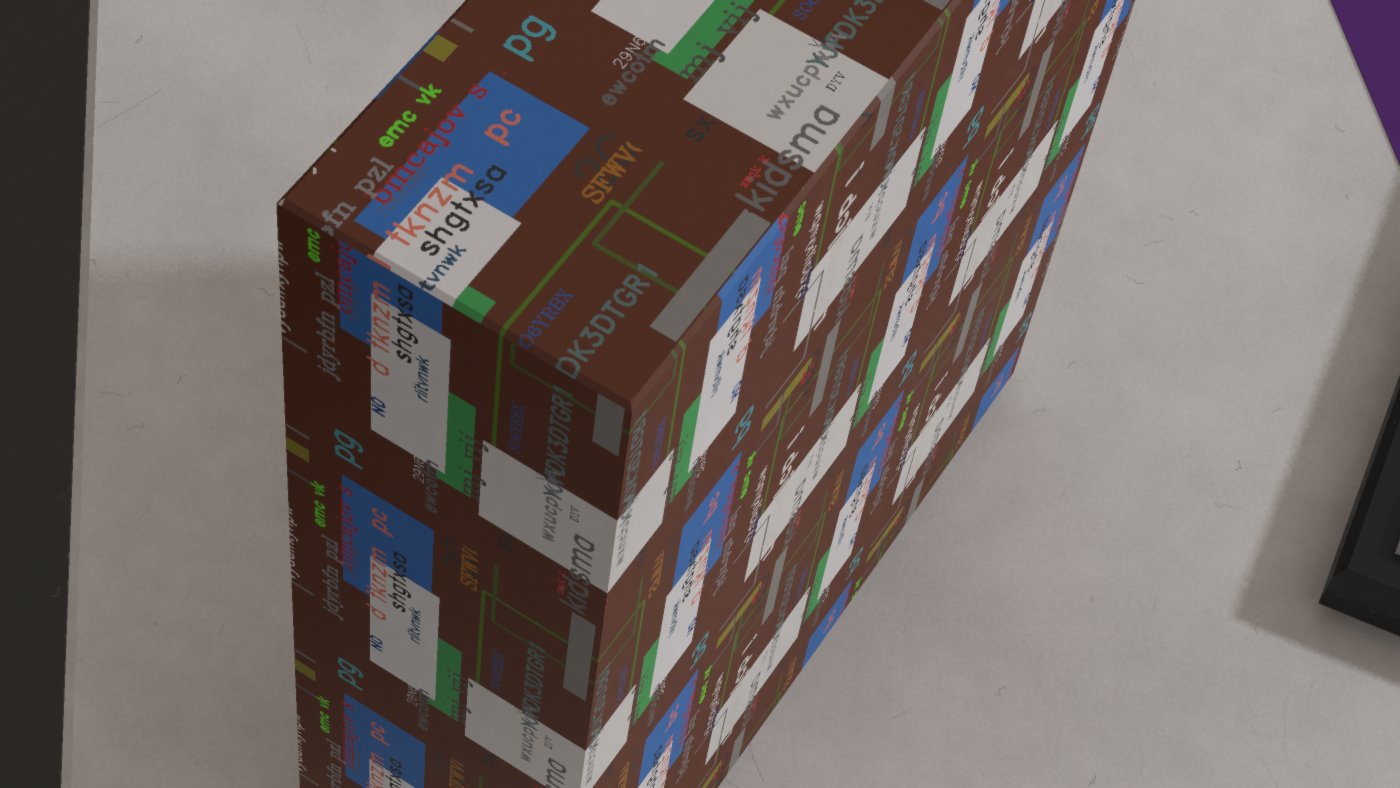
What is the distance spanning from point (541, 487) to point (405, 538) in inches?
1.57

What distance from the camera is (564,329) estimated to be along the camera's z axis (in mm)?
368

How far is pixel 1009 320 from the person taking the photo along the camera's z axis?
0.576 meters

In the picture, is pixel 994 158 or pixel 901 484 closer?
pixel 994 158

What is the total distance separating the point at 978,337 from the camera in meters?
0.555

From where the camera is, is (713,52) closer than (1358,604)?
Yes

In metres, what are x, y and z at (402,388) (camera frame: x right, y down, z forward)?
(-0.039, -0.001, 0.391)

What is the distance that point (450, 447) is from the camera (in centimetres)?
39.6

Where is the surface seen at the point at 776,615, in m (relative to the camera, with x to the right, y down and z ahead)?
(0.013, 0.038, 0.519)

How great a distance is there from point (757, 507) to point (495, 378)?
9.1 cm

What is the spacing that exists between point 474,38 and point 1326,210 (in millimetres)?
303

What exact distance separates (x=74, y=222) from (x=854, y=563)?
3.029ft

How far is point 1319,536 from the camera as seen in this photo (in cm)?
60.1

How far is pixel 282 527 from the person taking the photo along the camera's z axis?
580mm

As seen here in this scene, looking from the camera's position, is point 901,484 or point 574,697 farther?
point 901,484

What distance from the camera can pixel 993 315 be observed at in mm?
557

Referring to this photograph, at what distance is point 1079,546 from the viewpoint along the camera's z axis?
0.595 meters

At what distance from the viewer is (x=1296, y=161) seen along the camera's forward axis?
2.143ft

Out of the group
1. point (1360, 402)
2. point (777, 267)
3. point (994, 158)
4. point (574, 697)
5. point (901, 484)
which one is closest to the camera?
point (777, 267)

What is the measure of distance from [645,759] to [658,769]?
15 millimetres

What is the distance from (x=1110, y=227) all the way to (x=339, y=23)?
0.170 meters

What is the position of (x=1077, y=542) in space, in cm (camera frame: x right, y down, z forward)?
(7.4, 2.9, 59.5)

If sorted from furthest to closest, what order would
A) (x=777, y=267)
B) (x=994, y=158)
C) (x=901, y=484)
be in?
(x=901, y=484)
(x=994, y=158)
(x=777, y=267)
